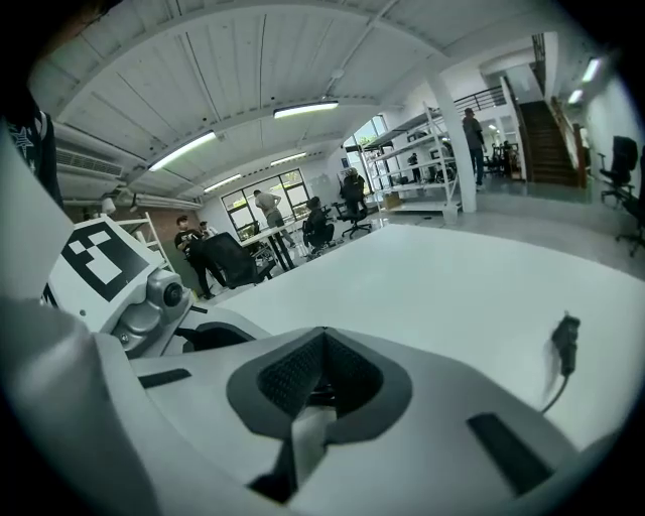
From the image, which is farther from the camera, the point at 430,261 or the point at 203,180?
the point at 203,180

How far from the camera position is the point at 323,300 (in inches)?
9.40

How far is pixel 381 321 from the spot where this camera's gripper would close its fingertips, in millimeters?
94

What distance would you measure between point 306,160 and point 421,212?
150.64 inches

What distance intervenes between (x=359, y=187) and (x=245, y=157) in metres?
3.342

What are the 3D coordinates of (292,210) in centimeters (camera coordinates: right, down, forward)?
(-103.1, -148.9, 494.5)

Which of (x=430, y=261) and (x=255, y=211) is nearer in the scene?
(x=430, y=261)

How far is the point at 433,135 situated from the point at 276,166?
173.40 inches

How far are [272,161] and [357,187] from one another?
3.139 m

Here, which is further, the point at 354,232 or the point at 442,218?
the point at 354,232

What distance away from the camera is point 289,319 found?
0.221m

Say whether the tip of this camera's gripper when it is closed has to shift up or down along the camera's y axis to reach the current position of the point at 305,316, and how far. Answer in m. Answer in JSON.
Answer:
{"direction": "down", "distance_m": 0.040}

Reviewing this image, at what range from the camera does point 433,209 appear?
90.77 inches

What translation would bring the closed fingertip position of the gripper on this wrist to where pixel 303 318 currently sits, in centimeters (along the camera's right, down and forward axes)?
(-2.2, 4.2, 10.7)

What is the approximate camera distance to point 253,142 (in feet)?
9.993

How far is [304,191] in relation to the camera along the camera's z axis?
483.2 cm

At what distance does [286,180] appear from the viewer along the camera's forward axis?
15.253ft

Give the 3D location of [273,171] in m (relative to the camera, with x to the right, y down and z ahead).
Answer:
(-1.634, -2.710, 4.507)

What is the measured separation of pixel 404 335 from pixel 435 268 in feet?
0.409

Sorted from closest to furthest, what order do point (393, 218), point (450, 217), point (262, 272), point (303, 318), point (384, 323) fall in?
1. point (384, 323)
2. point (303, 318)
3. point (262, 272)
4. point (450, 217)
5. point (393, 218)

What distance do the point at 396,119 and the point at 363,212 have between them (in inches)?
169.45

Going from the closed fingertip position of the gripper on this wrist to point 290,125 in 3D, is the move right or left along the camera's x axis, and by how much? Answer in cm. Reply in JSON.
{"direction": "left", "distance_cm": 75.7}

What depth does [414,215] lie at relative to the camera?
2.878 m

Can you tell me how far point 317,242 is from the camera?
9.156 ft

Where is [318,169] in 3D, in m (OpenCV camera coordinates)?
(-0.150, -2.813, 4.677)

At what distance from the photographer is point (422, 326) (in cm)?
13.2

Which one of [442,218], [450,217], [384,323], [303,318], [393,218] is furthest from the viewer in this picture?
[393,218]
